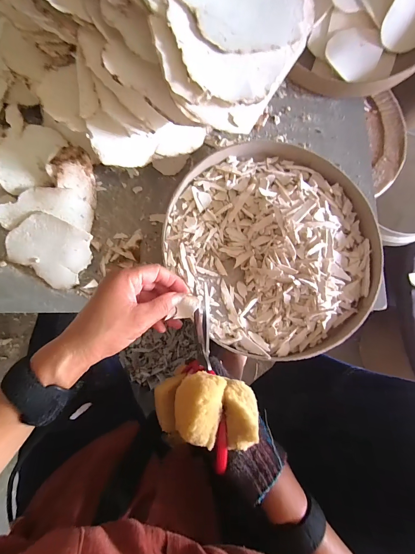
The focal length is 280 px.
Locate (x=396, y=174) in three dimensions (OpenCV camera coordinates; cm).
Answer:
(32.0, -17.4, 47.2)

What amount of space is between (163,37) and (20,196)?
26.9cm

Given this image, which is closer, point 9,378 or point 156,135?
point 9,378

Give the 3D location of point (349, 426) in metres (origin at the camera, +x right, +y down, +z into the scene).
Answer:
(0.192, 0.201, 0.376)

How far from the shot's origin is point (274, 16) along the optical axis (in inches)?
11.09

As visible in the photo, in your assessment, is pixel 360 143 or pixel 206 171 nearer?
pixel 206 171

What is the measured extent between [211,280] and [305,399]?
0.777 feet

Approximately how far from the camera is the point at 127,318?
25.3 cm

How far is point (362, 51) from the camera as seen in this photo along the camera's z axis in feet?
1.43

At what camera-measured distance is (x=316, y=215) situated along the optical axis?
39.8cm

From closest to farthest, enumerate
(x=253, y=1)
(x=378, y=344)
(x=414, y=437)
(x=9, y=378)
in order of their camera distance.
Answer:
(x=9, y=378)
(x=253, y=1)
(x=414, y=437)
(x=378, y=344)

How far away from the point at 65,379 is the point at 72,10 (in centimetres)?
35.5

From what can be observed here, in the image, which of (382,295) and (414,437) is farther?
(382,295)

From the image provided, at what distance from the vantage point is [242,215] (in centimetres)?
40.6

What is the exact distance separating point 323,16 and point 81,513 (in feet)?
2.41

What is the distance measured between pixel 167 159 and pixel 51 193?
0.560 ft

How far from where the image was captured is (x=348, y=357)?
96.2 centimetres

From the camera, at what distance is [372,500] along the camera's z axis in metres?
0.34

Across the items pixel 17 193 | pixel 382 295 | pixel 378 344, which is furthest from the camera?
pixel 378 344

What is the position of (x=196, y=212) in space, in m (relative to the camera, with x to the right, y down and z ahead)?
(-0.016, -0.094, 0.404)

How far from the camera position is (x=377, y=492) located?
0.33 m

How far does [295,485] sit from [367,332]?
0.74 metres

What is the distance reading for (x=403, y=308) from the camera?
2.331 feet
